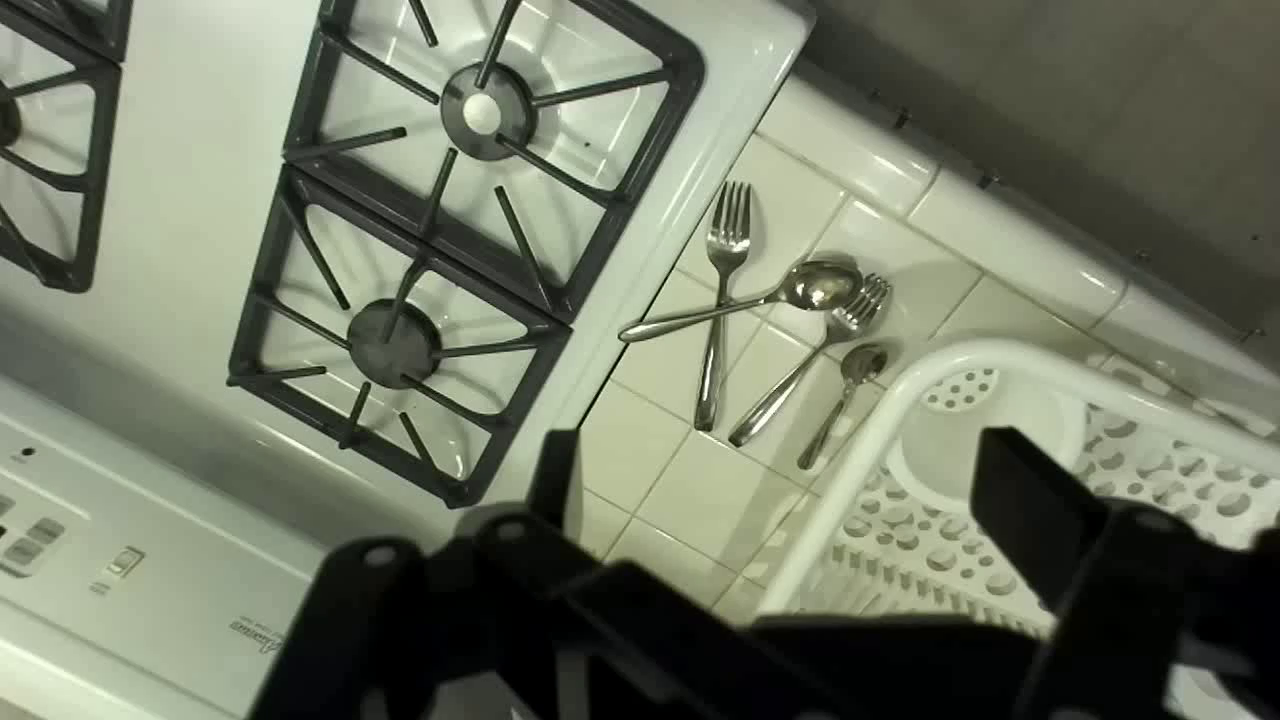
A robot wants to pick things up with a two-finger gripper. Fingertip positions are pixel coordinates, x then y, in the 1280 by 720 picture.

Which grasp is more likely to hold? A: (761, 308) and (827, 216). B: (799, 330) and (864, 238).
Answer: B

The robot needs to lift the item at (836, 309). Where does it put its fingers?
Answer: [[806, 317], [866, 263]]

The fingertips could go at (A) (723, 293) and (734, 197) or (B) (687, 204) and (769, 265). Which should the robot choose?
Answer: B

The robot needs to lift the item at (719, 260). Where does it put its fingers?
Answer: [[693, 239], [762, 251]]

